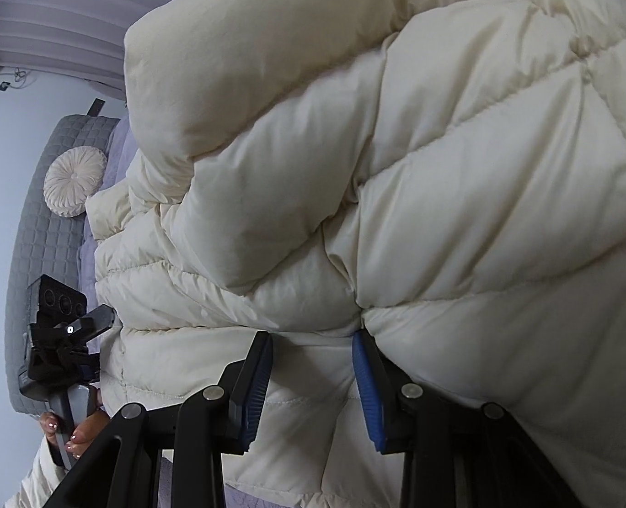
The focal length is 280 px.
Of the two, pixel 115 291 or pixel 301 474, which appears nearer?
pixel 301 474

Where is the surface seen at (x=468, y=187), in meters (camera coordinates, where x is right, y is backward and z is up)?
(0.039, -0.062, 0.018)

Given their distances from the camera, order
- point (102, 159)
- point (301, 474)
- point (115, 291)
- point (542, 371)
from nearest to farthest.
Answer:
point (542, 371)
point (301, 474)
point (115, 291)
point (102, 159)

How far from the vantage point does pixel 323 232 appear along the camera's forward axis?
0.322 feet

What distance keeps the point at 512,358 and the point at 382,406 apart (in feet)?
0.14

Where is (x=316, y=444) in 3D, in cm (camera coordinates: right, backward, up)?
(0.2, -10.4, -8.4)

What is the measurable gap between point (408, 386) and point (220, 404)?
0.06 meters

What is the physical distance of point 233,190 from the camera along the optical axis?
0.09 m

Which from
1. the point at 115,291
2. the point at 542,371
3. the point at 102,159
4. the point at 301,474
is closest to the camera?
the point at 542,371

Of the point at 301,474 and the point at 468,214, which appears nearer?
the point at 468,214

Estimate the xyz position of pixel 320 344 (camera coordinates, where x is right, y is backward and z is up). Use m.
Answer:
(0.003, -0.117, -0.039)

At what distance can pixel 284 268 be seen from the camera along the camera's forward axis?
4.09 inches

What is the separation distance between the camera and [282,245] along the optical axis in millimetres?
99

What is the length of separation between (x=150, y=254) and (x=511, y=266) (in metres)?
0.17

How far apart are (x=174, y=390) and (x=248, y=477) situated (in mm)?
70

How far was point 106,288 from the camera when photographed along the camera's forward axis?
18.1cm

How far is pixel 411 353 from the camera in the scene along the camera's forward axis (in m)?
0.09

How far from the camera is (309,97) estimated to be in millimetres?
72

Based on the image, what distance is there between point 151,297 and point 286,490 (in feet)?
0.42

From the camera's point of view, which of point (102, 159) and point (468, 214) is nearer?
point (468, 214)

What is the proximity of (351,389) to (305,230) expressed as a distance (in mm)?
71

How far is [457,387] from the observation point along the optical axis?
7.5 centimetres

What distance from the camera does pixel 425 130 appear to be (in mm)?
69
